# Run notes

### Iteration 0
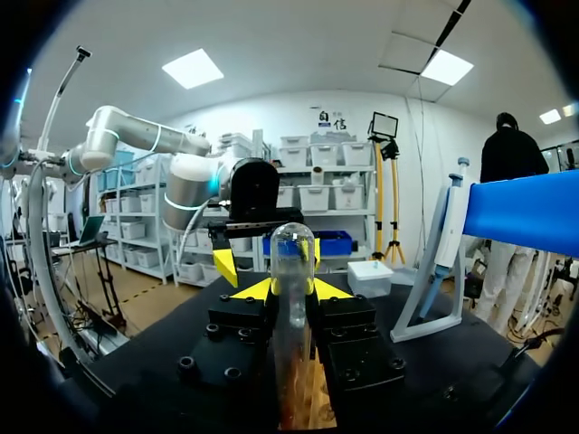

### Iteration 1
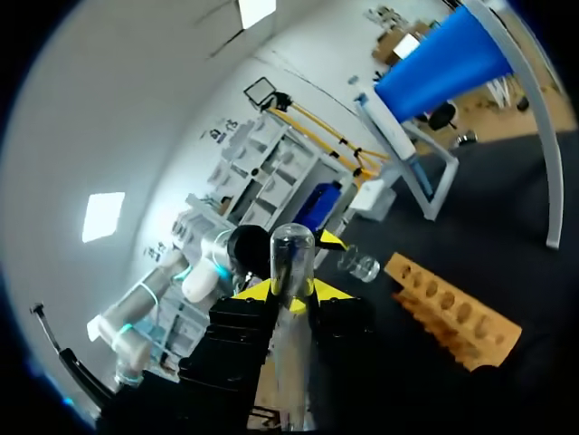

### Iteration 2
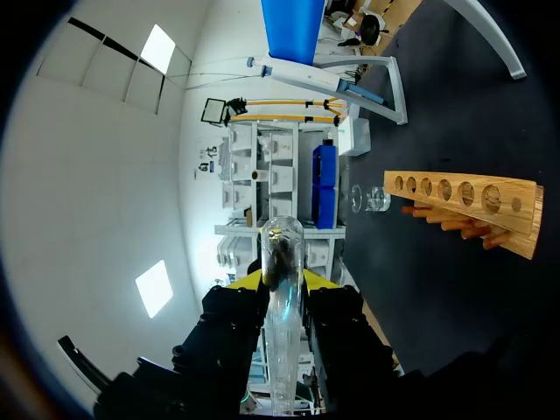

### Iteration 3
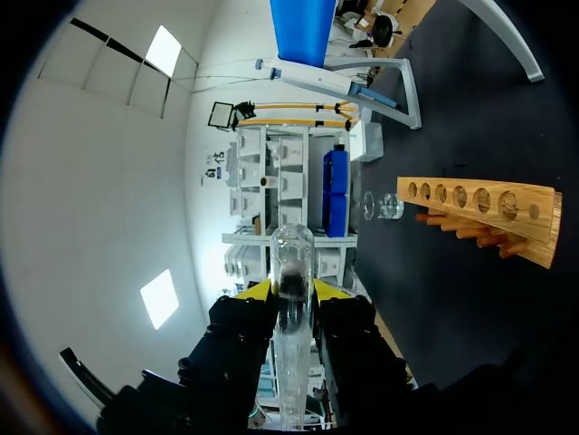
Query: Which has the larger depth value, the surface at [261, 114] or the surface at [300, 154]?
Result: The surface at [261, 114]
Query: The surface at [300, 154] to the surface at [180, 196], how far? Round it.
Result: 6 feet
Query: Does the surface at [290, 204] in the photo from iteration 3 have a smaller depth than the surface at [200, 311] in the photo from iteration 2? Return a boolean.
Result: True
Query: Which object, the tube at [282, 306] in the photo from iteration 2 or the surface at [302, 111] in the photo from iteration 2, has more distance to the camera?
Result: The surface at [302, 111] in the photo from iteration 2
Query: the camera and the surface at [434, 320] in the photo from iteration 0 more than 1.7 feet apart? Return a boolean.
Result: False
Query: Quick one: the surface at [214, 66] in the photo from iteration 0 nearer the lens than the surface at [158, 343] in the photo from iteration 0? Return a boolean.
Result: False
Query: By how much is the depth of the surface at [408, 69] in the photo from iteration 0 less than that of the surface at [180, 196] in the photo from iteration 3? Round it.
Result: 3 feet
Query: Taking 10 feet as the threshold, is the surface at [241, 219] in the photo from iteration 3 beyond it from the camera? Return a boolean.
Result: False
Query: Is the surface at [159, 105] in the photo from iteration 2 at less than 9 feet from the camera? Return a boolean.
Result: True
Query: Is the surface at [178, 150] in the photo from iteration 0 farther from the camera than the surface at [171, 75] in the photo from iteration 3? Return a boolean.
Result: False
